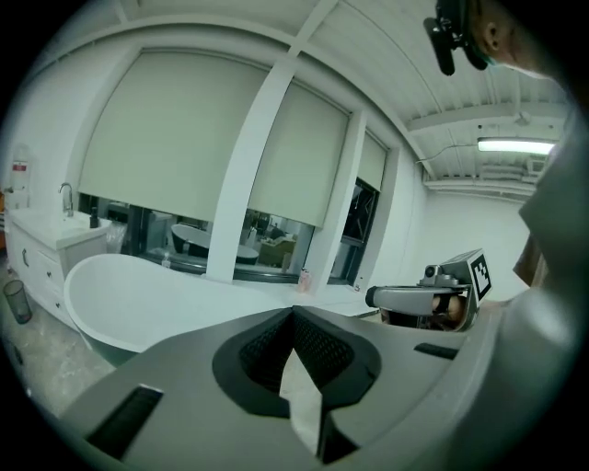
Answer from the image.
the surface at <338, 189> camera depth (cm)	132
the surface at <360, 279> camera depth (cm)	172
the surface at <335, 146> camera depth (cm)	129
the surface at <378, 125> camera depth (cm)	128
the surface at <247, 216> camera depth (cm)	125
the surface at <414, 189> camera depth (cm)	180
